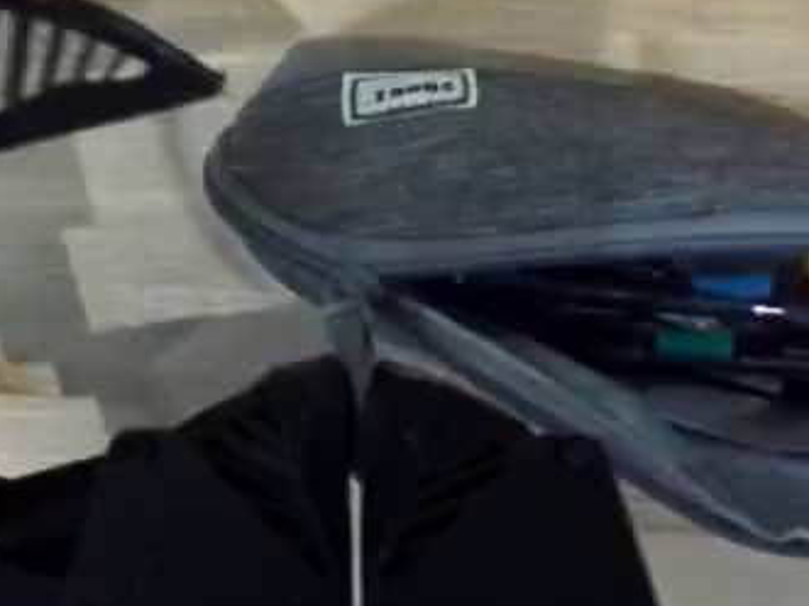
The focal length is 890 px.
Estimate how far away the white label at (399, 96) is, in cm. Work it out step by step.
Actual span: about 3.7 cm
Endpoints: (342, 100), (476, 92)
Span in pixels = sqrt((476 - 342)^2 + (100 - 92)^2) = 134 px
Distance = focal length * actual span / span in pixels = 890 * 3.7 / 134 = 24.6 cm
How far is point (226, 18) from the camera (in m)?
0.284
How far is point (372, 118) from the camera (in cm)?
24.0
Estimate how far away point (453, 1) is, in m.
0.278
